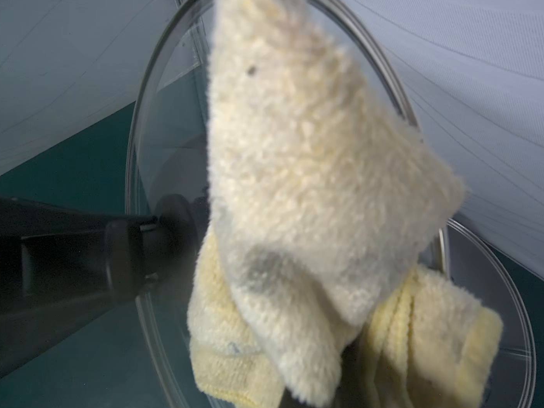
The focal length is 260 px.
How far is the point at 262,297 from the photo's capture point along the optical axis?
73 mm

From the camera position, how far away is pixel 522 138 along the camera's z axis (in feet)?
1.068

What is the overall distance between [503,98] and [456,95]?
6.3 centimetres

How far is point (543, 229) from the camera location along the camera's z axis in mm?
363

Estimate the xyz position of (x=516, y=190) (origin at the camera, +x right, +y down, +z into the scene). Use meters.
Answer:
(0.403, -0.020, 0.367)

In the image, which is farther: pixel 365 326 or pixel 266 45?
pixel 365 326

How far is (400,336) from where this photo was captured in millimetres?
76

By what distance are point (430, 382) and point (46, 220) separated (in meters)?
0.179

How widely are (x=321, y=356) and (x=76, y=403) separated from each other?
488 mm

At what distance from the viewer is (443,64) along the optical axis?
14.03 inches

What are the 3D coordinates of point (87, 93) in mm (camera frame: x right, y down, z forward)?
(-413, -238, 680)

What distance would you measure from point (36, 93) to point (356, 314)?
0.779m

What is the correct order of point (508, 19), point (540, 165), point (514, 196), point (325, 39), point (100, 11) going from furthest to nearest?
point (100, 11)
point (514, 196)
point (540, 165)
point (508, 19)
point (325, 39)

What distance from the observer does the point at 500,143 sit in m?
0.352

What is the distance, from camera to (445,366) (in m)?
0.074

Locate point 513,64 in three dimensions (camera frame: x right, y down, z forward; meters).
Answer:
(0.319, -0.172, 0.292)

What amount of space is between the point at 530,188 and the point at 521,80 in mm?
160

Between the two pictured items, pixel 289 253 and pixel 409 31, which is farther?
pixel 409 31

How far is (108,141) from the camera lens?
26.13 inches

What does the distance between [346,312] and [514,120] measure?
437mm

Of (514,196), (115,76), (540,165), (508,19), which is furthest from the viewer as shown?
(115,76)

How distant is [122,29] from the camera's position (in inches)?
25.82

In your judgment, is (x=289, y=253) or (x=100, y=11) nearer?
(x=289, y=253)
